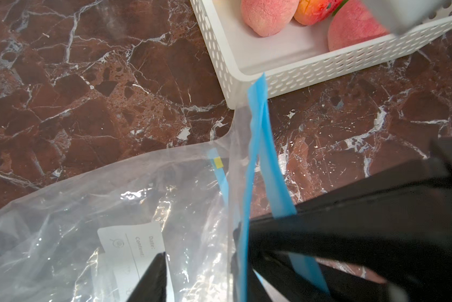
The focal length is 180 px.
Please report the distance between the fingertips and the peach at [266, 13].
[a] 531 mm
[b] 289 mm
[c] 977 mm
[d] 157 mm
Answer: b
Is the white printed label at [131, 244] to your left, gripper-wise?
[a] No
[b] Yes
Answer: b
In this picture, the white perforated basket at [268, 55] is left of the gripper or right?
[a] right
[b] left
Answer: a
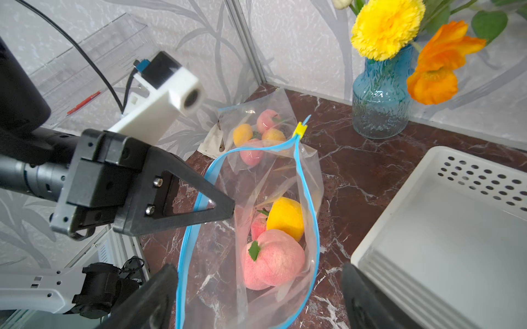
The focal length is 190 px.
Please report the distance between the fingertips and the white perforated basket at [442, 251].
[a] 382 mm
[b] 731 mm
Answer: a
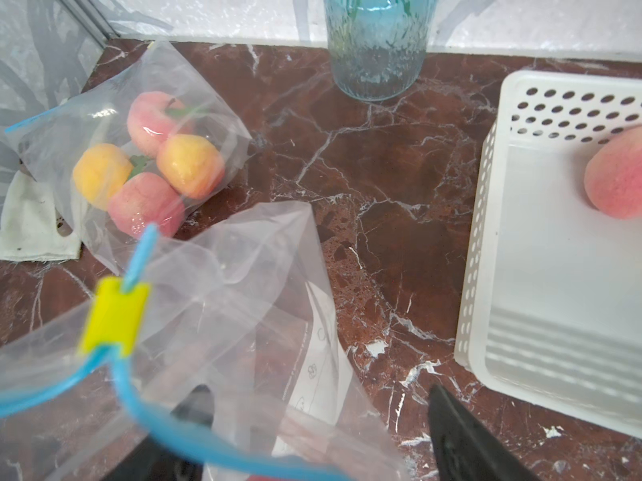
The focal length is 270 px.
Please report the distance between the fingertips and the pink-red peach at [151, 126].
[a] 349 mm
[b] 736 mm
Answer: a
